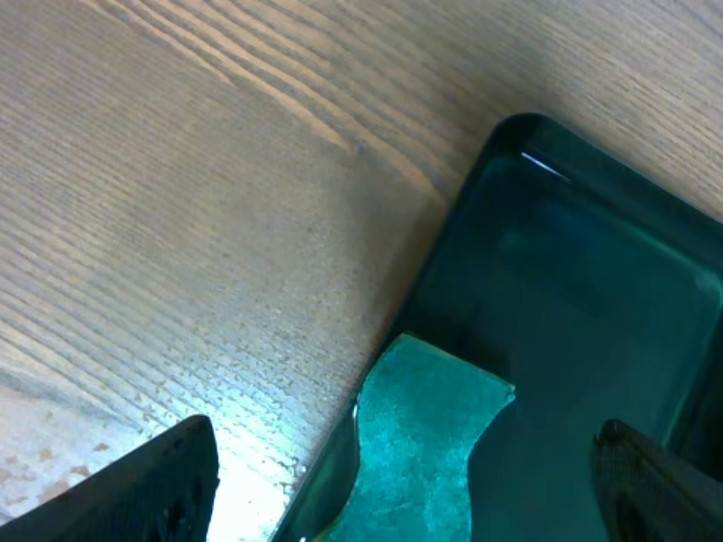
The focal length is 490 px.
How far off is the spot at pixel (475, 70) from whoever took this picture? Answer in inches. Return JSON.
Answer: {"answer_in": 11.3}
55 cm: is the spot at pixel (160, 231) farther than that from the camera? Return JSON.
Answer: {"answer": false}
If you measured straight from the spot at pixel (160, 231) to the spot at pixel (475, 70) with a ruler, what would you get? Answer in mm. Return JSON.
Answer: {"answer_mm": 200}
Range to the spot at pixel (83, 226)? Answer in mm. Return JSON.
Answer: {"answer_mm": 267}
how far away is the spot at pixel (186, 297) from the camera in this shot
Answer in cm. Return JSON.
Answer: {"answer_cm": 26.5}
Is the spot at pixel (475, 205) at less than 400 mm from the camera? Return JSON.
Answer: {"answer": true}
